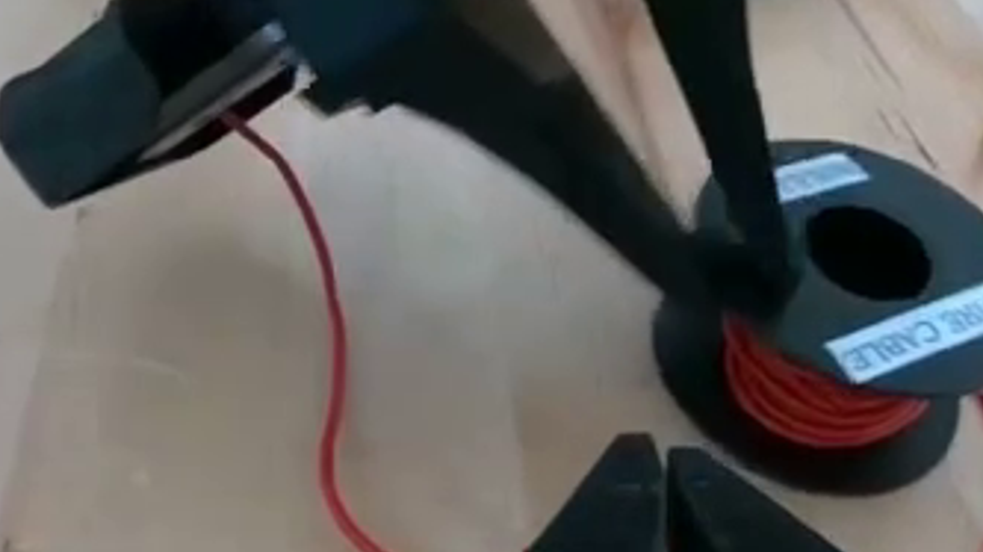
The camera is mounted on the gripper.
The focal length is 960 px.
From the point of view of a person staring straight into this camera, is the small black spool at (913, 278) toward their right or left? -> Left
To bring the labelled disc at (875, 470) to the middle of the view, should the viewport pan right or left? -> Right
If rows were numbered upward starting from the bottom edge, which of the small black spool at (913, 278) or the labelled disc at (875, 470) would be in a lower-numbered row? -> The labelled disc
